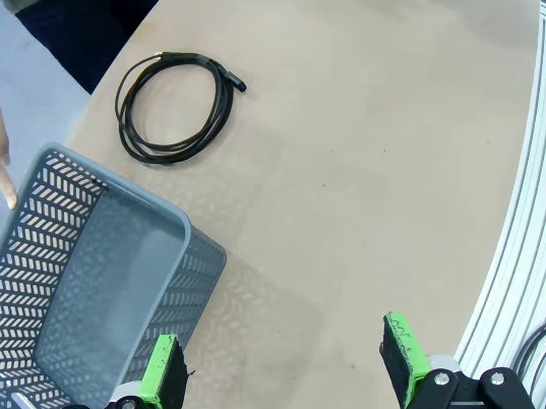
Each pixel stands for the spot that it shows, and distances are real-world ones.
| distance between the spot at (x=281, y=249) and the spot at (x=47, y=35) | 0.643 m |
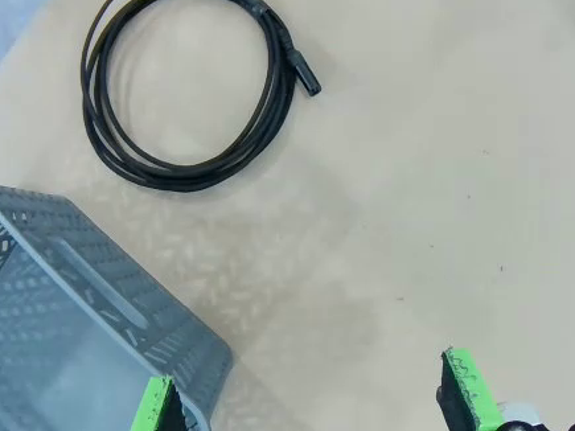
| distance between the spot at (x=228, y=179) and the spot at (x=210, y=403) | 0.161 m |
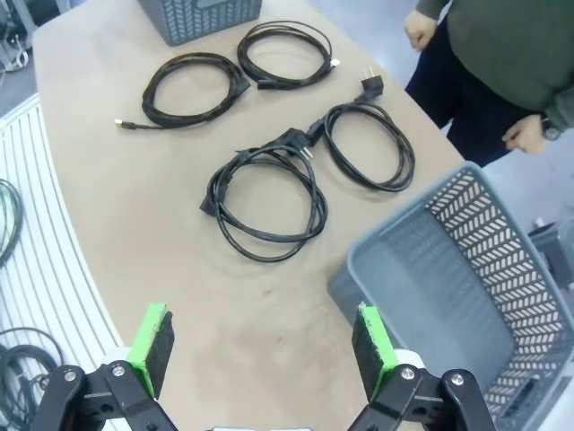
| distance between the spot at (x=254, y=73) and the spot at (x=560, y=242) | 1.383 m |
